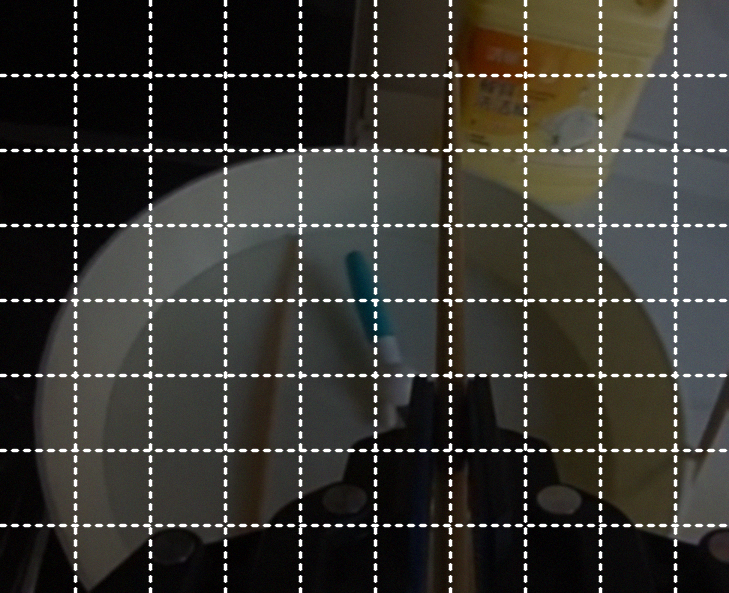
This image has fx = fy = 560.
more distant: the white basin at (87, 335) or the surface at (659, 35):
The surface at (659, 35).
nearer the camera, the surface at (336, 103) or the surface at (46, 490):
The surface at (46, 490).
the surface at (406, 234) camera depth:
13.6 in.
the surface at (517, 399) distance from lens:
11.1 in.
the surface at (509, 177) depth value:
15.4 in.
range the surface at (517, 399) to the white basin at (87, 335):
8.7 in.
